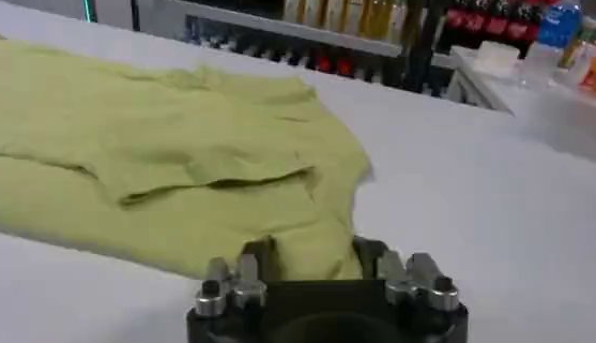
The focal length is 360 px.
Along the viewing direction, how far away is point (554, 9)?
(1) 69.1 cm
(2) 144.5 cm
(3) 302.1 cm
1

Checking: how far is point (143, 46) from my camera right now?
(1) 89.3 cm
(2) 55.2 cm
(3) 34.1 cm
2

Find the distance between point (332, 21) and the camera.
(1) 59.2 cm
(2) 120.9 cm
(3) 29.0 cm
2

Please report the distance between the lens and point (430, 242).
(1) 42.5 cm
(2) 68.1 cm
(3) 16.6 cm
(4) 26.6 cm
4

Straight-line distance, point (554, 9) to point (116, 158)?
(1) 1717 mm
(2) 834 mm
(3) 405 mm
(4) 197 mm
2

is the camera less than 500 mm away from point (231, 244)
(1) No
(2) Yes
2

